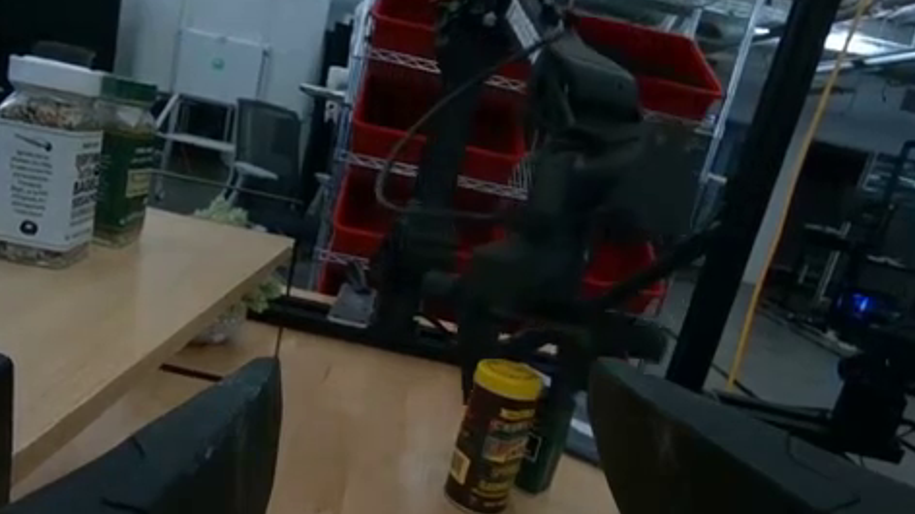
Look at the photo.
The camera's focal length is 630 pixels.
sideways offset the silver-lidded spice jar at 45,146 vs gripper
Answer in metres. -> For the silver-lidded spice jar at 45,146: 0.185 m left.
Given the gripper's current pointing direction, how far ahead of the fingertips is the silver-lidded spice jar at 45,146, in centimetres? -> The silver-lidded spice jar at 45,146: 22.7 cm.
